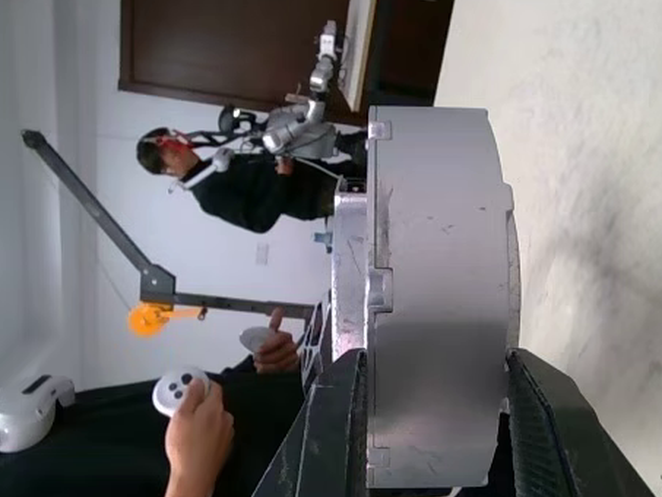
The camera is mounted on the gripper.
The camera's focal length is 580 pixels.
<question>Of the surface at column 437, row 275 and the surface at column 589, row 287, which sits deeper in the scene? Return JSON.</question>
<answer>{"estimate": "surface at column 589, row 287"}</answer>
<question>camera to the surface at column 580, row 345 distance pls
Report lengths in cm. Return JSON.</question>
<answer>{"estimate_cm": 23.4}</answer>
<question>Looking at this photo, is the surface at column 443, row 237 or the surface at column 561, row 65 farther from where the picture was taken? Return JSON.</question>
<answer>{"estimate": "surface at column 561, row 65"}</answer>
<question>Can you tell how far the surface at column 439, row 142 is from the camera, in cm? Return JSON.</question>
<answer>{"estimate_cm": 10.9}</answer>
